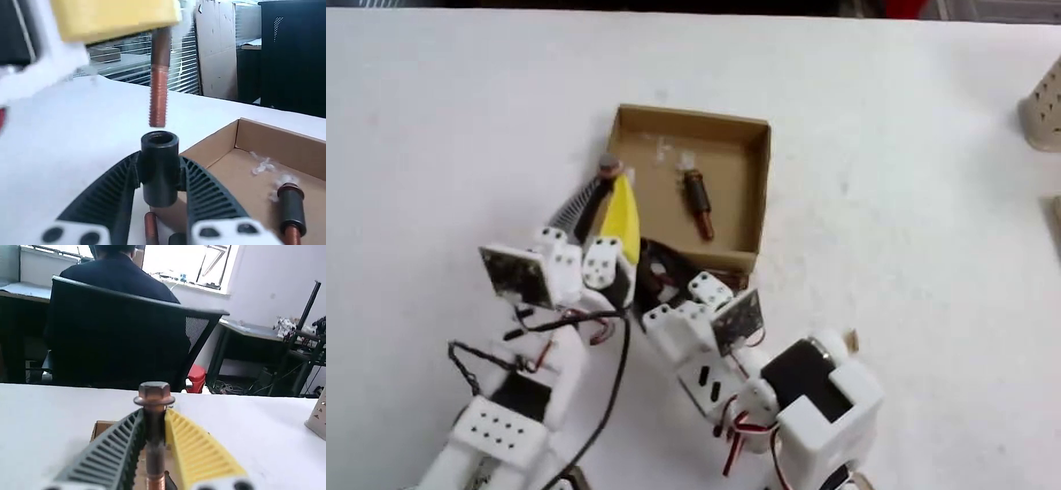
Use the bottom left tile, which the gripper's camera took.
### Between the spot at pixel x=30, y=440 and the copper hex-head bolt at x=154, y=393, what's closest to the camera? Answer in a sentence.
That would be the copper hex-head bolt at x=154, y=393.

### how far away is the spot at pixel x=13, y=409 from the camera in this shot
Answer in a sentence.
The depth is 35.1cm.

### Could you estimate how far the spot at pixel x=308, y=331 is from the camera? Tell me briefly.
About 150.0cm.

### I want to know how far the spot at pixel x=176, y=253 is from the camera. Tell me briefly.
About 184.4cm from the camera.

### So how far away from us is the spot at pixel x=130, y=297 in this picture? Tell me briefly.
Depth: 52.5cm.

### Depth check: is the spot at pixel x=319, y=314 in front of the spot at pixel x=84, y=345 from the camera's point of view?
no

